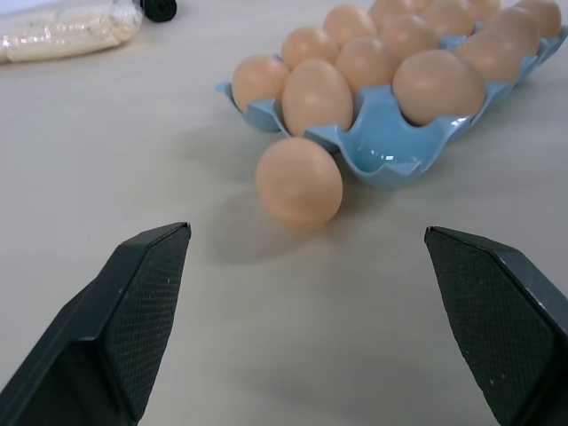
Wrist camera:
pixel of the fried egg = not in this picture
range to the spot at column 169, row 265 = 9 centimetres
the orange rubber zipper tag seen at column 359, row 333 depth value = not found
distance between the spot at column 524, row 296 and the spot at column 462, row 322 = 2 centimetres
